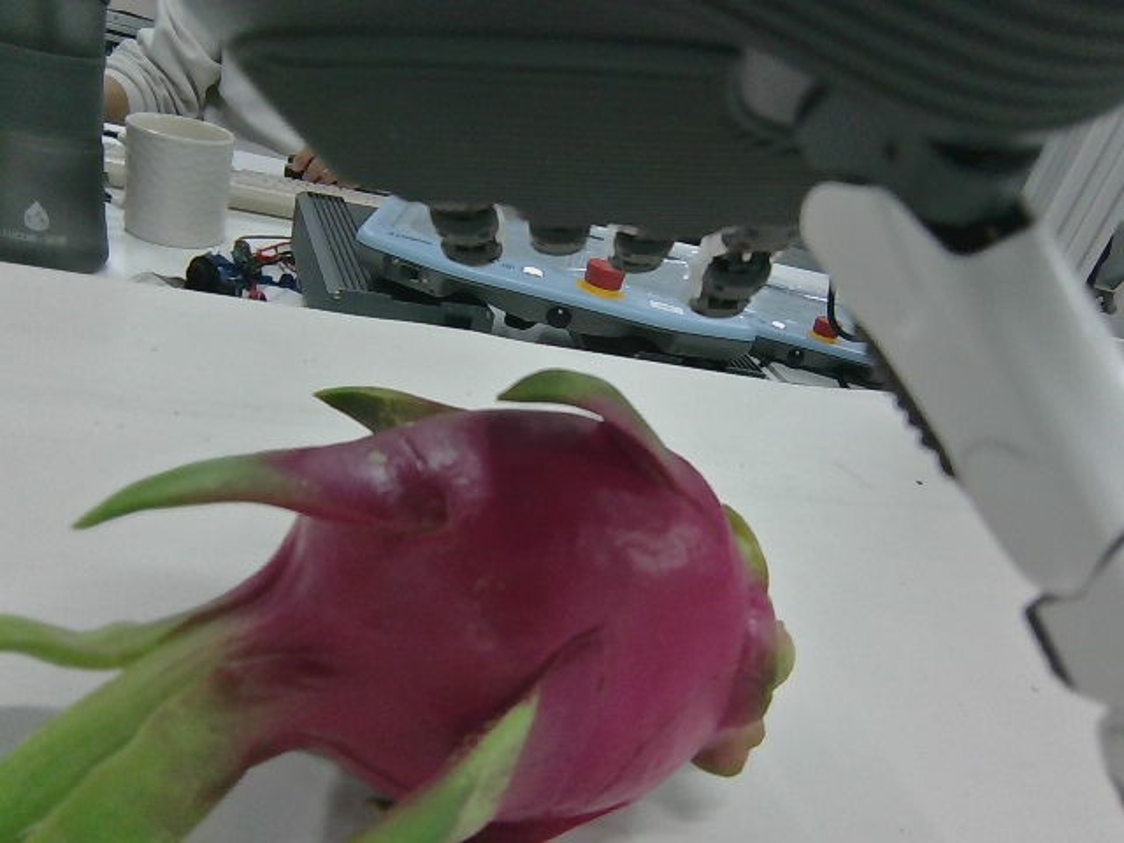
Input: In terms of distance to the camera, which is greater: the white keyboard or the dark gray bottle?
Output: white keyboard
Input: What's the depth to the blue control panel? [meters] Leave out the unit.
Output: 0.562
